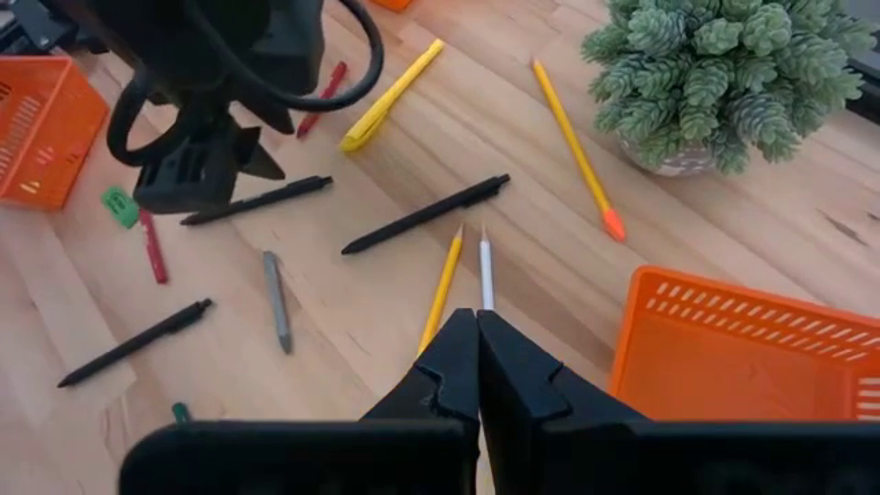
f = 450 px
Operator: How far in front of the end effector tip, along its axis, is the small potted plant?
Robot: 0.143 metres
Operator: How much further along its pointing direction must the tool tip go to reach the level of the yellow pencil at <612, 220>?
Robot: 0.212 metres
Operator: image from the wrist: is it up or down to get on the small potted plant
Robot: up
Operator: sideways move needed to align with the small potted plant?
Robot: 0.134 metres right
Operator: How far is it, along the gripper's heading, from the fingertips to the slim black pen at <477, 193>?
Robot: 0.247 metres
Operator: The yellow pencil at <612, 220> sits on which side of the fingers, left or right?
Robot: right
